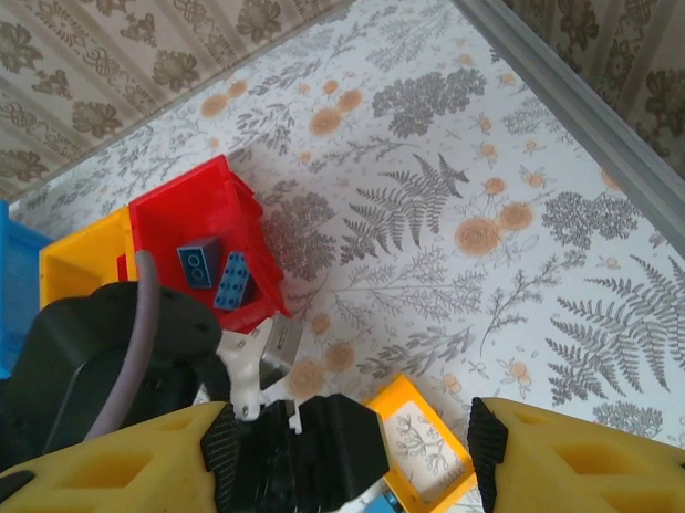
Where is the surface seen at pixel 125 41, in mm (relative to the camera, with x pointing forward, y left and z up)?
(565, 286, 284)

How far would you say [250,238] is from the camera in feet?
1.383

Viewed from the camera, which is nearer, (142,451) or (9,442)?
(142,451)

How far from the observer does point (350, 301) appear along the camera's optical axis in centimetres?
43.2

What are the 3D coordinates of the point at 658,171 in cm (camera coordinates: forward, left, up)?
(38.7, -28.9, 7.7)

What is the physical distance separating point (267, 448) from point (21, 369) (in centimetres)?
12.9

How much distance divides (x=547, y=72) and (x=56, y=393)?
0.511 meters

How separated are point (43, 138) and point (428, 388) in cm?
64.4

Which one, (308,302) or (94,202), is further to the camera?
(94,202)

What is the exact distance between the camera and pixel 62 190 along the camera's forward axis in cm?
63.5

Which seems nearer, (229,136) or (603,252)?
(603,252)

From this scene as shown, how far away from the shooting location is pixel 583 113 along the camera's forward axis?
1.411 feet

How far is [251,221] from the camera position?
45.4 centimetres

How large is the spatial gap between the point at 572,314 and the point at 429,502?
0.643ft

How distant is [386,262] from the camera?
0.436 meters

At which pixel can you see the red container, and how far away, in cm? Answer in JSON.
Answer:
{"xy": [189, 211], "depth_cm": 49.7}

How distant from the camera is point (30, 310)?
0.457m

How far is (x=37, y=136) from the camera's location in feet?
2.055
